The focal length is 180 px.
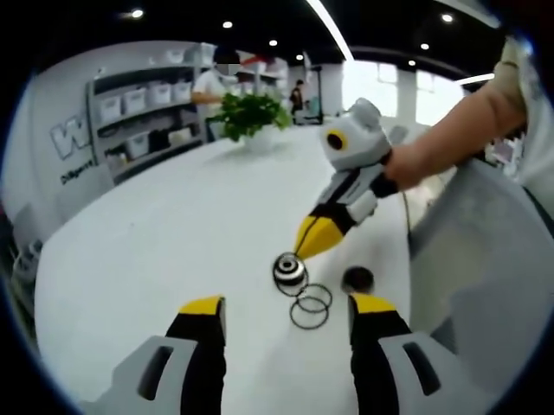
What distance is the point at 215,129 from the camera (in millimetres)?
1297

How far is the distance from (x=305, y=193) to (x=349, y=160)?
244 millimetres

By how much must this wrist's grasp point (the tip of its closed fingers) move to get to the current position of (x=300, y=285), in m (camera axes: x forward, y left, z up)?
(0.111, -0.020, -0.037)

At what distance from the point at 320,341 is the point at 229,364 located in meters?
0.10

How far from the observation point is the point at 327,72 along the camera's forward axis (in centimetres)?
392.3

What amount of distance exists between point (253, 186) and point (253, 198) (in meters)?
0.07

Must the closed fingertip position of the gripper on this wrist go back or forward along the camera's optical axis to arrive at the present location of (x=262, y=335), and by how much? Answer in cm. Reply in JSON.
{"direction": "forward", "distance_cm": 5.3}

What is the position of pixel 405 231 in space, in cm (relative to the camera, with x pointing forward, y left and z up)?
(29.5, -23.6, -3.7)

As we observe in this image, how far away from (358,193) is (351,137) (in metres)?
0.06

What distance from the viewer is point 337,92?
4.11 m

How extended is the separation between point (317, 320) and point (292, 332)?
32 millimetres

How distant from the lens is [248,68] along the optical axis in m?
2.70

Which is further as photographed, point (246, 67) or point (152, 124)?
point (246, 67)

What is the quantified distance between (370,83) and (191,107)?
439.3 cm

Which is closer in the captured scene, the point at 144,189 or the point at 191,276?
the point at 191,276

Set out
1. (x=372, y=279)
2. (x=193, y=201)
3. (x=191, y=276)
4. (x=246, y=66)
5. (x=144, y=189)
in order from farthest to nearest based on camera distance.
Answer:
1. (x=246, y=66)
2. (x=144, y=189)
3. (x=193, y=201)
4. (x=191, y=276)
5. (x=372, y=279)

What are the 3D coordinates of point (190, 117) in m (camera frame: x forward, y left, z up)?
(2.297, 1.420, 1.462)

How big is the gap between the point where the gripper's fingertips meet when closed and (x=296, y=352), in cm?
9.4

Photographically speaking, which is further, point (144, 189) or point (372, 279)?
point (144, 189)

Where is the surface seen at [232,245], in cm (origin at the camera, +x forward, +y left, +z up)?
(30.0, 8.5, -5.6)

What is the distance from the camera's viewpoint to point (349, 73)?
369.9 cm

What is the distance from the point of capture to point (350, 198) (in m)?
0.18

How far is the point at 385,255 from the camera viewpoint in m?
0.25

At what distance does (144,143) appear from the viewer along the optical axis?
1.65 metres

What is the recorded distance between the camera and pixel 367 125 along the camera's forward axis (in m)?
0.18

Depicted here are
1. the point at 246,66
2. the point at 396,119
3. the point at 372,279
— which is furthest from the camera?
the point at 396,119

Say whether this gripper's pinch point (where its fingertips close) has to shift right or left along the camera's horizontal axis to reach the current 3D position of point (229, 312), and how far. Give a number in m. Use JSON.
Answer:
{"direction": "left", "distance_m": 0.068}
